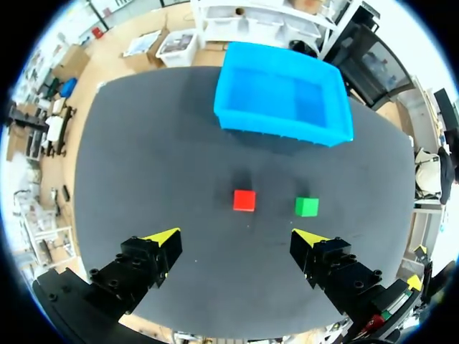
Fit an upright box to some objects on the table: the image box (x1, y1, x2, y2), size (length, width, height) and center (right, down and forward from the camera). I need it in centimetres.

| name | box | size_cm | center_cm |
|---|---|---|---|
| green cube | [295, 197, 319, 217] | [3.7, 3.1, 2.8] | [12.9, 5.8, 23.1] |
| blue plastic bin | [214, 42, 354, 146] | [23.1, 18.1, 6.9] | [10.2, -14.8, 22.8] |

